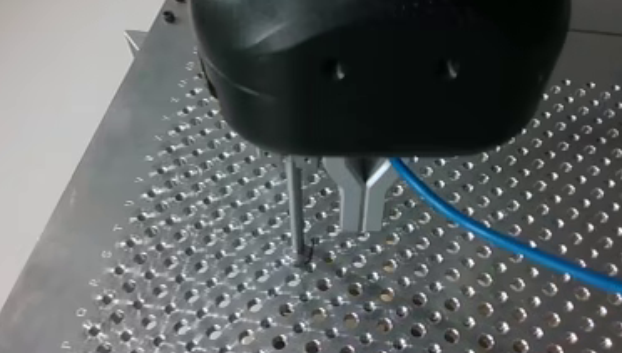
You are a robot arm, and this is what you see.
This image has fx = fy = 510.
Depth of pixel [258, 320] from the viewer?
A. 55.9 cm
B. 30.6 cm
B. 30.6 cm
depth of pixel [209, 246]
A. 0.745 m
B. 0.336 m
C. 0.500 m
B. 0.336 m
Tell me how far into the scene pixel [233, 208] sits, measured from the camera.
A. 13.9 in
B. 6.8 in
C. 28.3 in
A. 13.9 in
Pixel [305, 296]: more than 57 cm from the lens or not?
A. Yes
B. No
B. No
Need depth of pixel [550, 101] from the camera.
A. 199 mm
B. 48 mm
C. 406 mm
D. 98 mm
C. 406 mm
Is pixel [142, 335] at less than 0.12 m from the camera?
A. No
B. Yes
A. No
